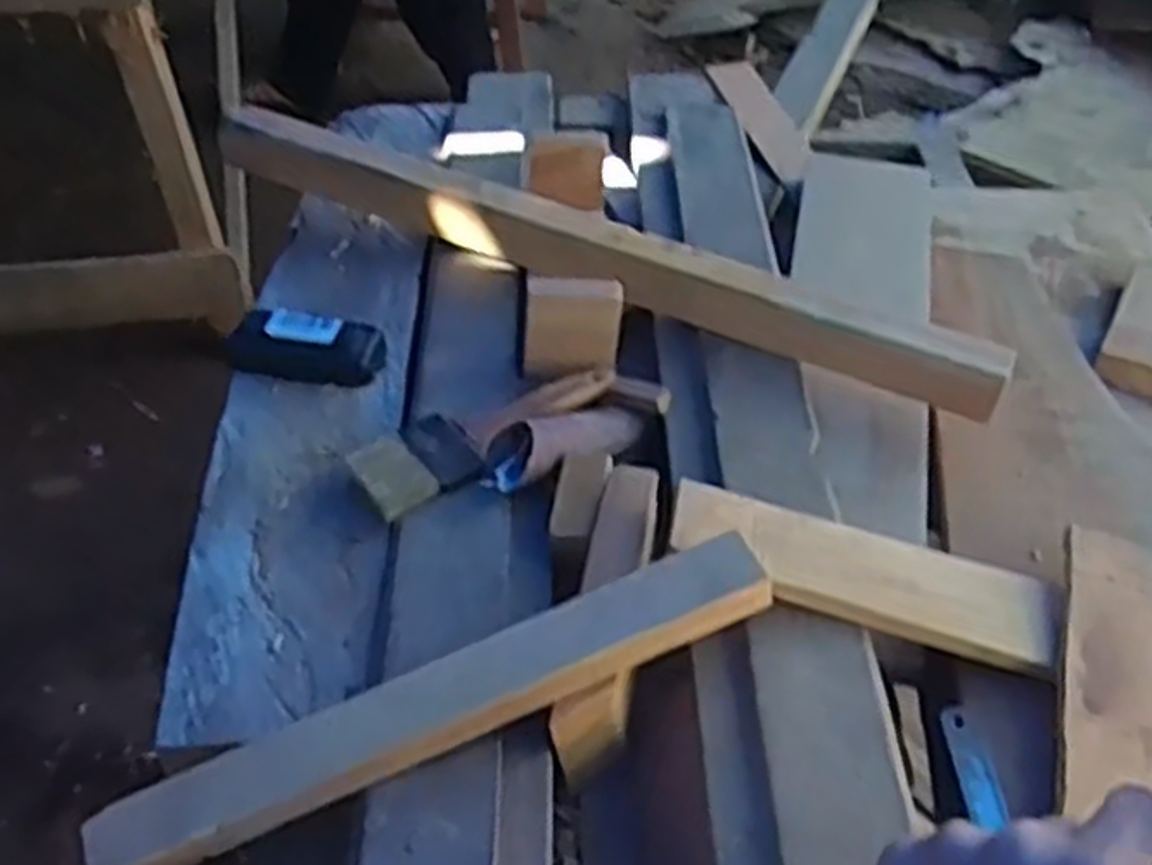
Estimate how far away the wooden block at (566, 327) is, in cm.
77.5
